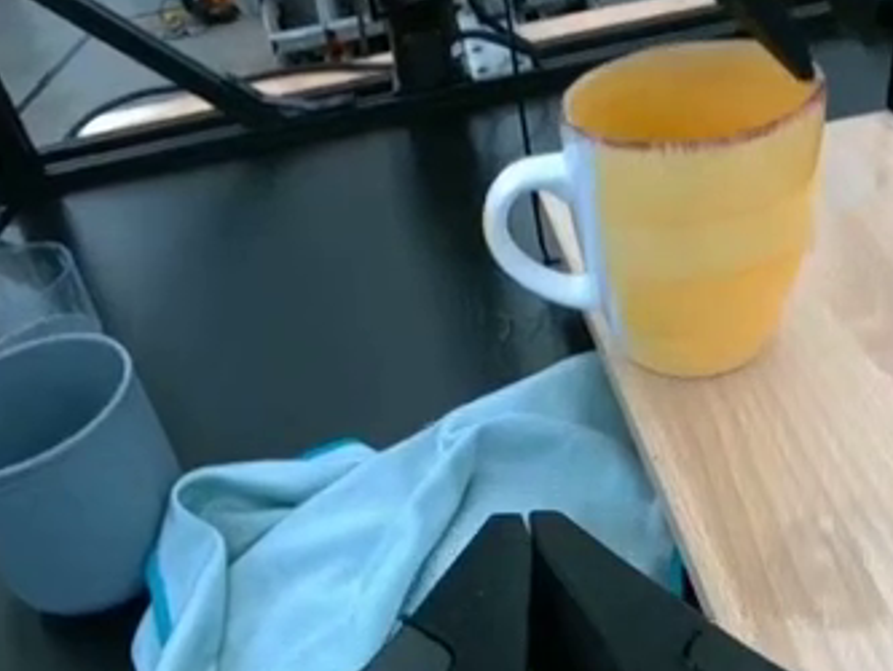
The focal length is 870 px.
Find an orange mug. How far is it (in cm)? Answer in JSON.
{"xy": [701, 178], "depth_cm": 26.9}
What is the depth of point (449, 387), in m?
0.425
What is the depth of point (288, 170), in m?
0.664
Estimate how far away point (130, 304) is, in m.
0.552
